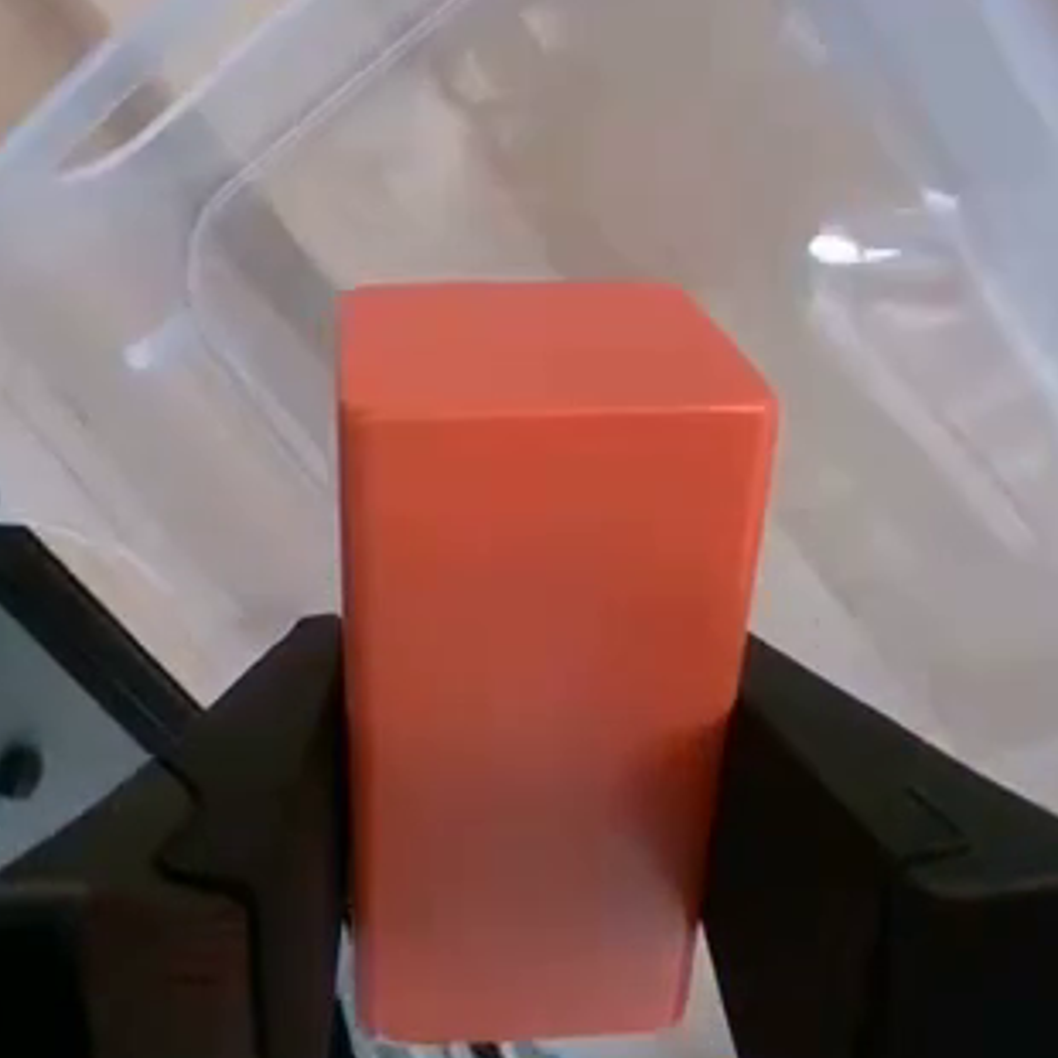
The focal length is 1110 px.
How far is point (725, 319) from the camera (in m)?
0.190
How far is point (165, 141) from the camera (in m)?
0.202
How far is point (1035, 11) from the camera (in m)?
0.161
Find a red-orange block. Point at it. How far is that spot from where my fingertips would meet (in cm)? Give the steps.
Where the fingertips would meet: at (513, 657), depth ≈ 10.9 cm
Red-orange block: at (551, 503), depth ≈ 7.7 cm
Forward = object depth − fingertip depth = 7.7 − 10.9 = -3.2 cm
Right of the fingertips ≈ 0.0 cm
Down from the fingertips ≈ -1.6 cm
Straight-line distance = √(forward² + right² + down²) = √((-3.2)² + 0.0² + (-1.6)²) = 3.6 cm
